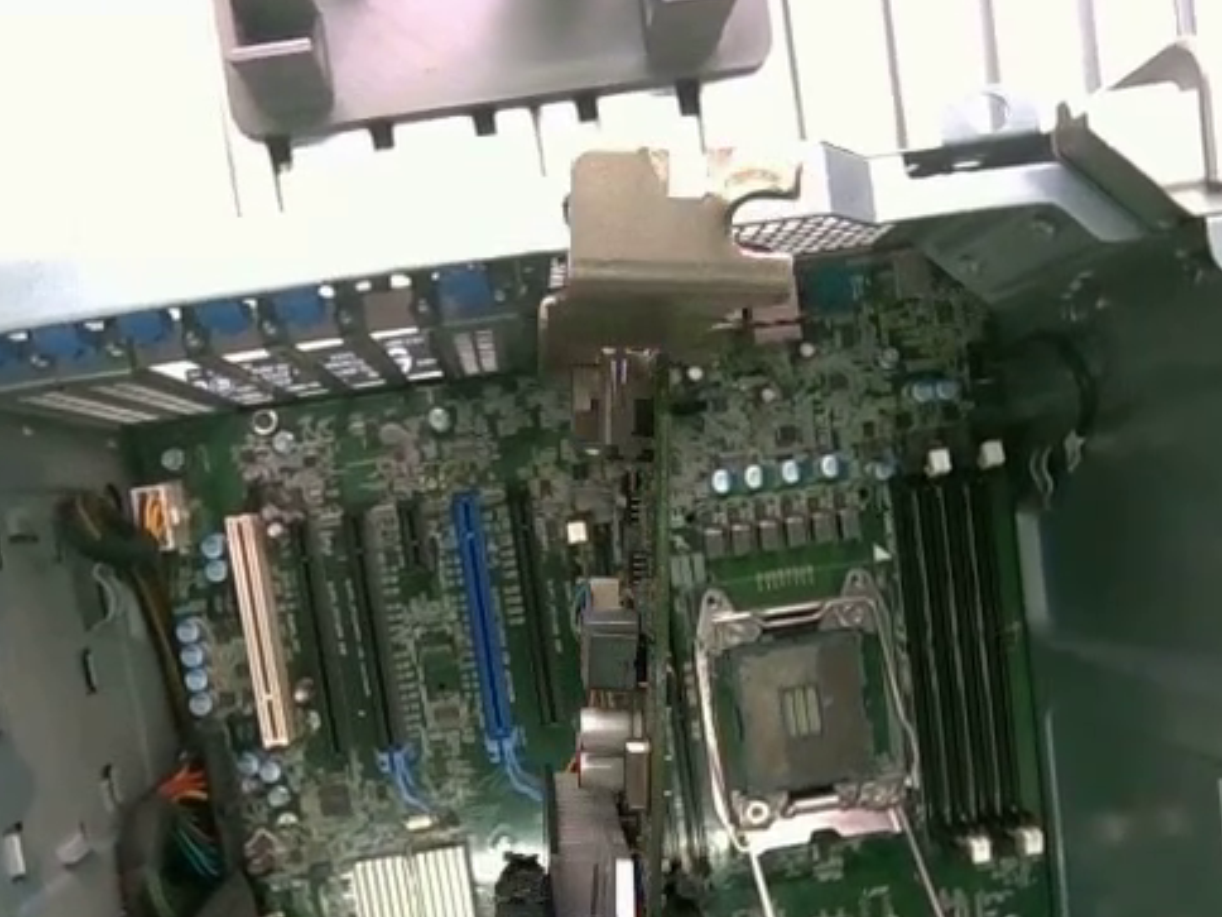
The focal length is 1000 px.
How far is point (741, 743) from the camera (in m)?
0.381
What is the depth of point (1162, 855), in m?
0.317
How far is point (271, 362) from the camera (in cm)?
28.5
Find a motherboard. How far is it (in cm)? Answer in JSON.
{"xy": [402, 562], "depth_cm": 37.2}
